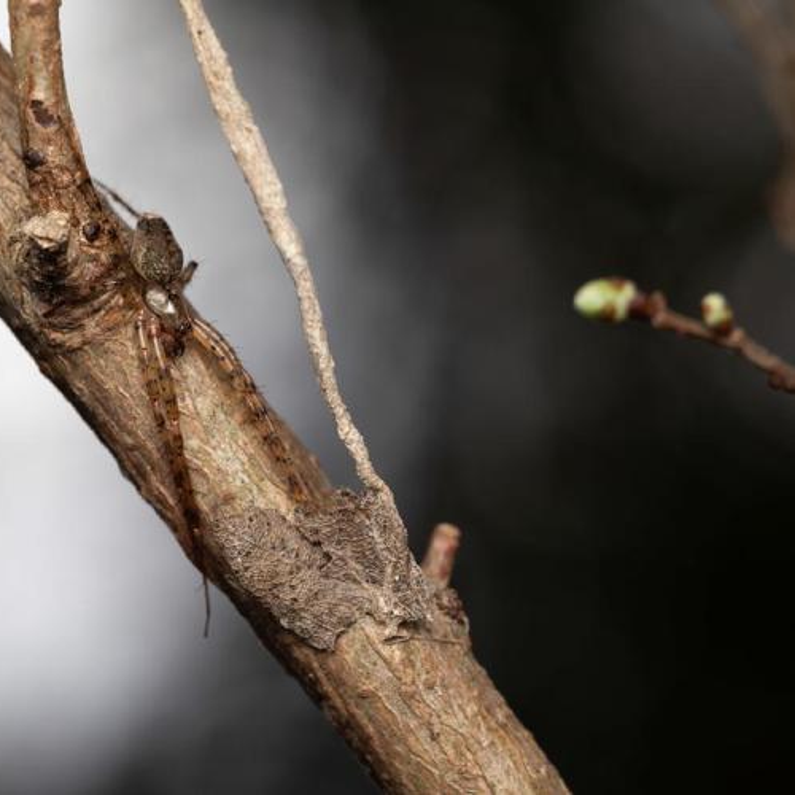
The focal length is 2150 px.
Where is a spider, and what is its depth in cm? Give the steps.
Pixel: (169, 347)
Edges: (108, 188), (207, 627)
Apparent size = √((207 - 108)² + (627 - 188)²) = 450 px
Real size ≈ 2.1 cm
Depth = focal length · real size / apparent size = 2150 · 2.1 / 450 = 10.0 cm
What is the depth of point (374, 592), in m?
0.099
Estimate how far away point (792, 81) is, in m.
0.096
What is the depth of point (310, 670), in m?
0.099
